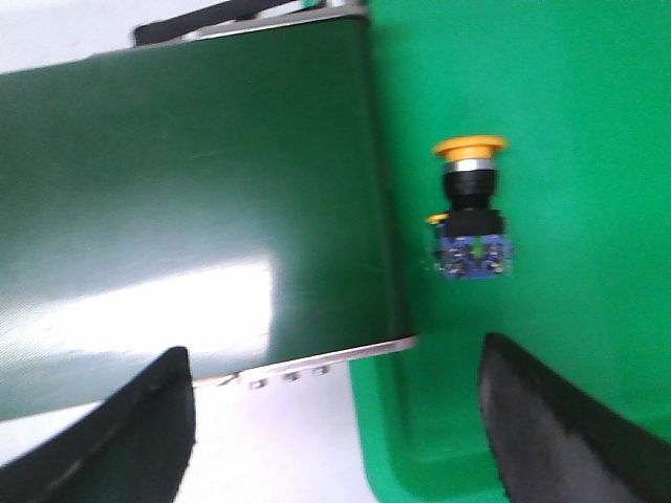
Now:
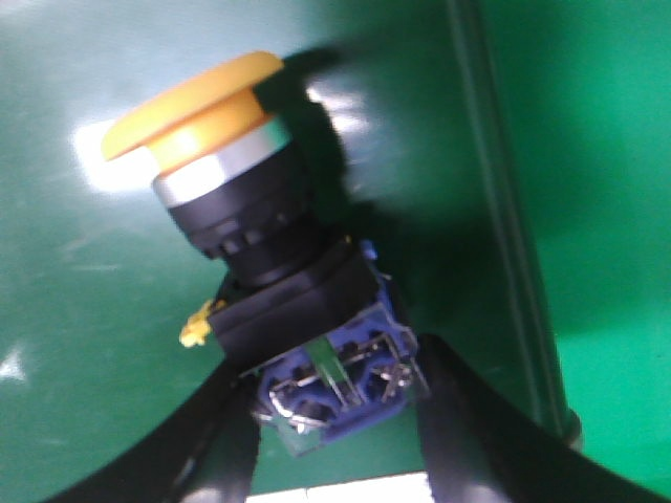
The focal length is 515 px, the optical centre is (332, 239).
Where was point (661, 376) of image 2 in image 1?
hidden
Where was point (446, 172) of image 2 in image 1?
[347, 161]
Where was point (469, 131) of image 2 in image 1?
[360, 141]
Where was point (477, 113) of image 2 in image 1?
[364, 133]
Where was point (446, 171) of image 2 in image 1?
[347, 161]
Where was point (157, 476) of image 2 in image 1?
on the gripper
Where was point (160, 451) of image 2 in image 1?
on the gripper
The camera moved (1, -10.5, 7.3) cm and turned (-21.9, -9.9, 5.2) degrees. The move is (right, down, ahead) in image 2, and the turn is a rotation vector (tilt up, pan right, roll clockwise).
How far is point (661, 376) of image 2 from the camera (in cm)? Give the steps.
Same point in image 1: hidden, so can't triangulate
Depth by eye ≈ 20.5 cm
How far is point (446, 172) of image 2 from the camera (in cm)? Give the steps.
Same point in image 1: (347, 161)
Lens distortion: small
Without the rotation = (347, 161) rotated by (21.9, 9.9, -5.2) degrees = (429, -75)
Parallax in y = -75 − 172 = -247 px
Pixels from centre = -75 − 239 = -314 px
Depth = (focal length × move down − pixels from centre × move ahead) ÷ parallax = (515 × (-10.5) − (-314) × 7.3) ÷ (-247) = (-5407.5 − (-2292.2)) ÷ (-247) = -3115.3 ÷ (-247) = 12.6 cm
